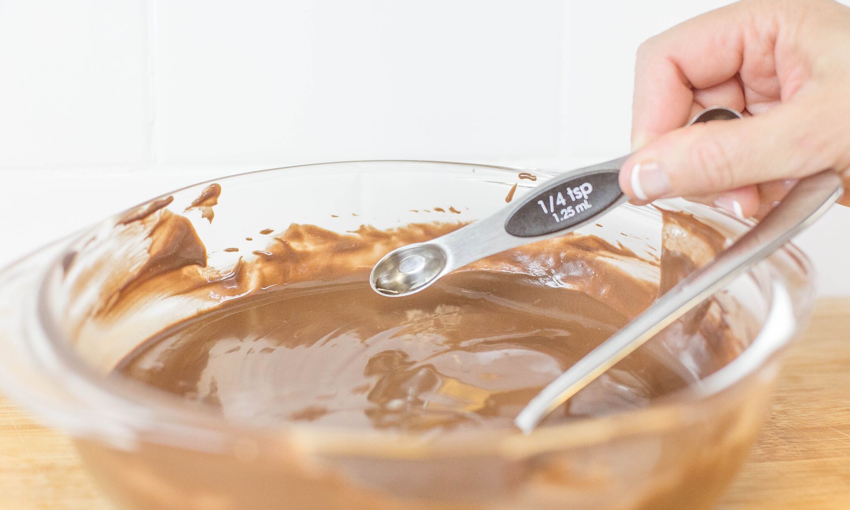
Relative to the camera, the black oval label on spoon at pixel (x=565, y=204) sits at a depth of 46.3cm.
Relative to the camera, point (x=486, y=48) sits at a depth of 59.6cm.
Relative to the camera, the bowl rim at pixel (x=399, y=445) sits at a depth of 29.8cm.
Relative to the camera, point (x=126, y=43) sits at a depth of 56.3cm.
Relative to the camera, point (x=708, y=140) sits at a depth of 42.0cm.
Relative to the camera, point (x=778, y=434) sits at a depth of 44.5cm.
Between the black oval label on spoon at pixel (x=565, y=204) and the bowl rim at pixel (x=399, y=445), the distance is 19.4cm.
